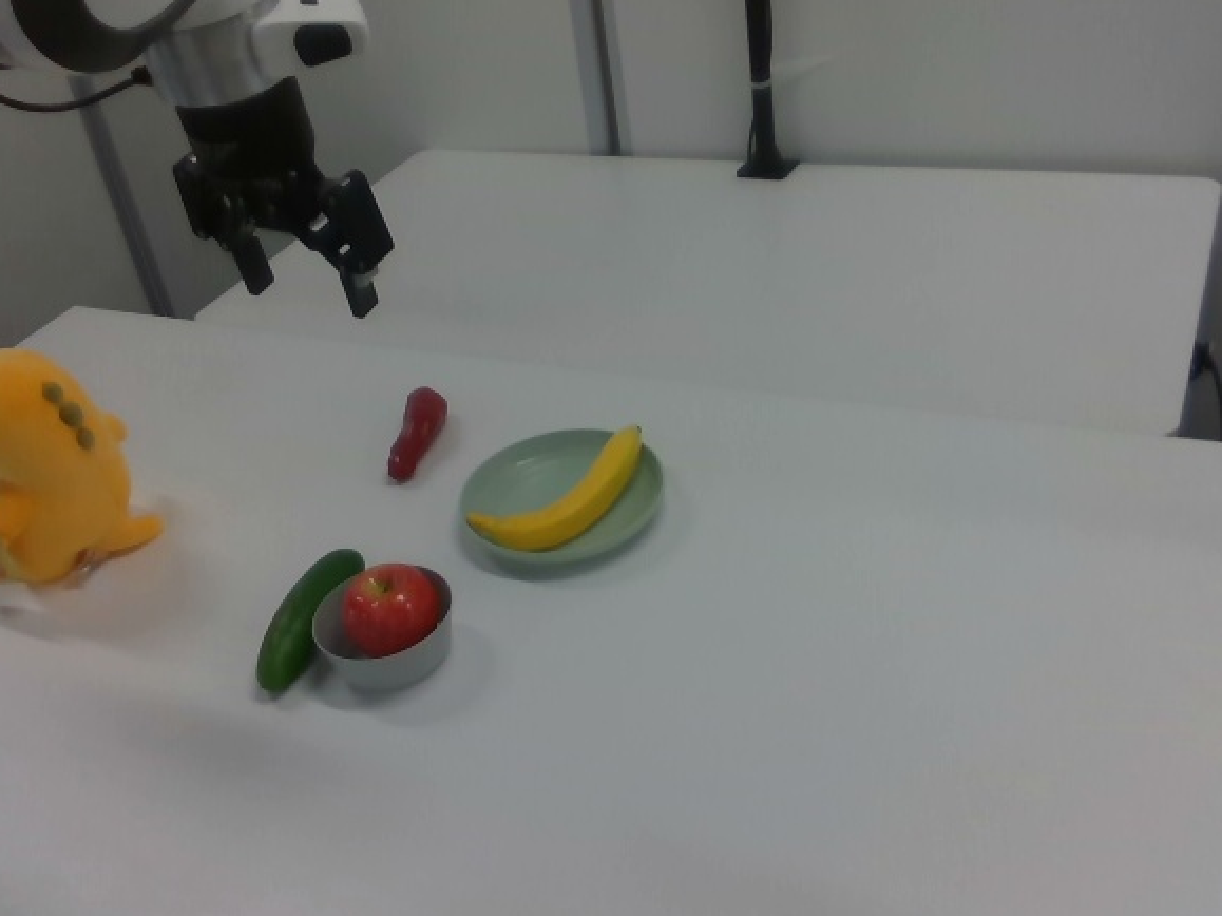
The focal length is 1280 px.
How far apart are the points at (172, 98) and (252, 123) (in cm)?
4.7
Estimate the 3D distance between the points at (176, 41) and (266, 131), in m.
0.075
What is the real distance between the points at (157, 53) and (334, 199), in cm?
12.9
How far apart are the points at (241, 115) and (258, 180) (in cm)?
4.3
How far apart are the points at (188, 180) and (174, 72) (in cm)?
12.3
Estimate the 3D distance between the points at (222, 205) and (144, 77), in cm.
13.4
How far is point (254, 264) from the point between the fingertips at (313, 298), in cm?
4.9
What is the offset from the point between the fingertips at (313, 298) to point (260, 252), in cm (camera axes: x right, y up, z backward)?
-3.8, 3.3, -0.7
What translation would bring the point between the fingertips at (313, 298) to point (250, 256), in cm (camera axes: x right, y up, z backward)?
-4.4, 2.9, 0.2
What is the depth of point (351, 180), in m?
0.798
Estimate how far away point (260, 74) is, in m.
0.745
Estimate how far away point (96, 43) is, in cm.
63.9
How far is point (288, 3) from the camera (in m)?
0.751
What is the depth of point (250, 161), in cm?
77.8
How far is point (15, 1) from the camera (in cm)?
61.4
